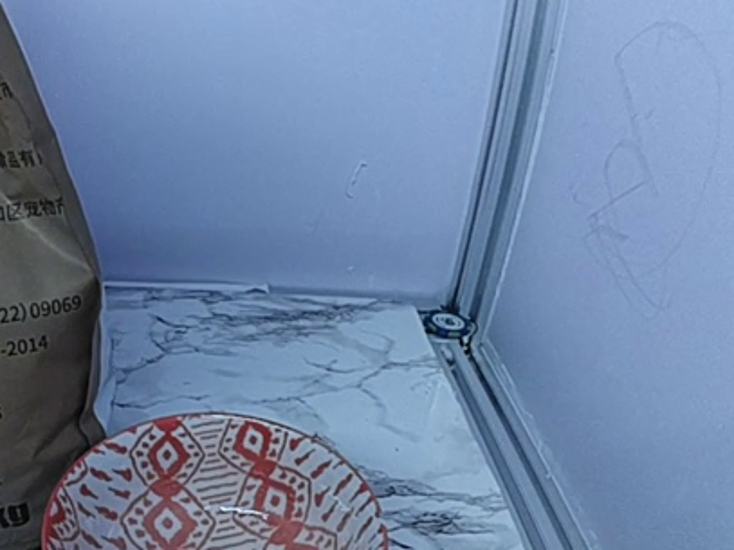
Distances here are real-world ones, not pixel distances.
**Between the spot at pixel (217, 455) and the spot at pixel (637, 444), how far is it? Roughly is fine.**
22 cm.

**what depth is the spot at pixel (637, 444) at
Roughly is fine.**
31 cm.

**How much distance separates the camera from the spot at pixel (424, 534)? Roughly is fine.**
27 cm.

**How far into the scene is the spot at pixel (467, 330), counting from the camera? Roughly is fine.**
49 cm.

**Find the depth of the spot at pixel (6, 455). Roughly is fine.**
18 cm.

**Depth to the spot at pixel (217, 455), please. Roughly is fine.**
25 cm.

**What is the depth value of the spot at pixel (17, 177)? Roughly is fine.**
17 cm.

